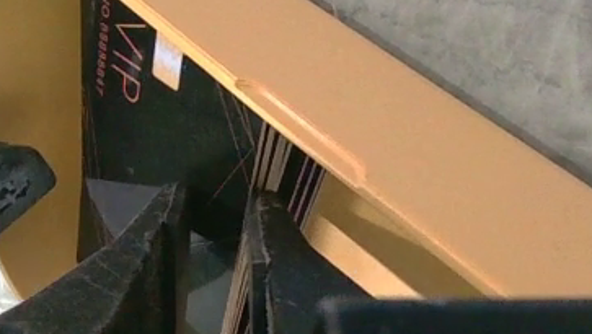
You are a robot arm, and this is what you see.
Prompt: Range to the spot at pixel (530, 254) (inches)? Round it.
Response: 4 inches.

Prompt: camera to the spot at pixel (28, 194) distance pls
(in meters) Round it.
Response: 0.17 meters.

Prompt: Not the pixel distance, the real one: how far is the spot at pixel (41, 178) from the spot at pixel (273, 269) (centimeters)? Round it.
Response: 10 centimeters.

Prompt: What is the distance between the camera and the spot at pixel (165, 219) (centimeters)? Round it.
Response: 12 centimeters.

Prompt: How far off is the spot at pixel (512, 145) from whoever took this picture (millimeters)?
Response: 118 millimeters.

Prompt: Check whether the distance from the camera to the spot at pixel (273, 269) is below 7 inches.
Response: Yes.

